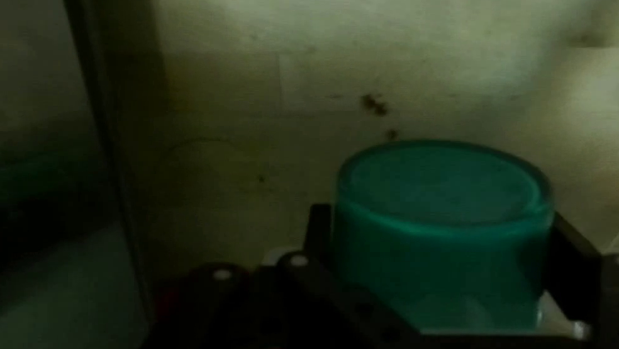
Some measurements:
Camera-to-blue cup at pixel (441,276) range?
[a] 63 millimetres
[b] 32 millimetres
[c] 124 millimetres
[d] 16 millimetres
[c] 124 millimetres
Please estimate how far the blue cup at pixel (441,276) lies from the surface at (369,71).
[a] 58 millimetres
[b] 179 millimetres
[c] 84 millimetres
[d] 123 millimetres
[c] 84 millimetres
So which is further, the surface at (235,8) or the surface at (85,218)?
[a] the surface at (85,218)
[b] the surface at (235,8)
[b] the surface at (235,8)
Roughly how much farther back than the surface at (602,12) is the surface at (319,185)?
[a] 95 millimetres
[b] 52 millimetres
[b] 52 millimetres
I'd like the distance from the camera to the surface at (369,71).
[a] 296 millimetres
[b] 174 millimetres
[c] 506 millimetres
[b] 174 millimetres
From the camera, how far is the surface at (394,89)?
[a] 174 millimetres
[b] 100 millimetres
[a] 174 millimetres
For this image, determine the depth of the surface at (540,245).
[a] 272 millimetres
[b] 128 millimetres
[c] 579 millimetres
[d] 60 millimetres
[b] 128 millimetres
